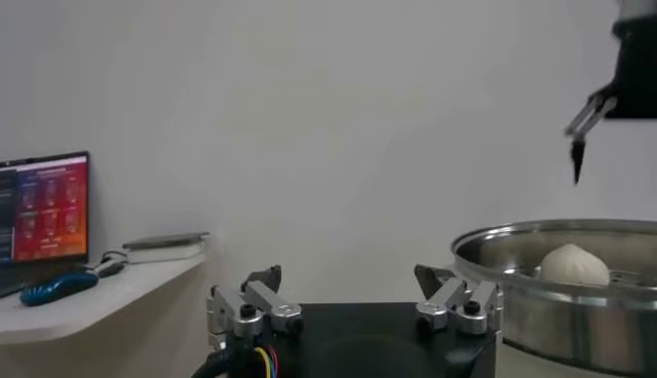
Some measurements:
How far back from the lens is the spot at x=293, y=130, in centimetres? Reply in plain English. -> Approximately 66.7 centimetres.
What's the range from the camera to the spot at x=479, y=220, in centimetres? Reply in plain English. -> 63.7 centimetres or so.
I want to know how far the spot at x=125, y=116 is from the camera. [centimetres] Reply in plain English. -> Somewhere near 70.3 centimetres.
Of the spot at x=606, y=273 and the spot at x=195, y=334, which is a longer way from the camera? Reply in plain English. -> Probably the spot at x=195, y=334.
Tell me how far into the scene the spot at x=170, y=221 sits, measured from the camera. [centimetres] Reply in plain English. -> Roughly 70.4 centimetres.
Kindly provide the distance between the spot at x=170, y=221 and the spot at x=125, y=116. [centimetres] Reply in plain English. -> That's roughly 24.0 centimetres.
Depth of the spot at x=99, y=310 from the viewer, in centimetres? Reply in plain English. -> About 41.7 centimetres.
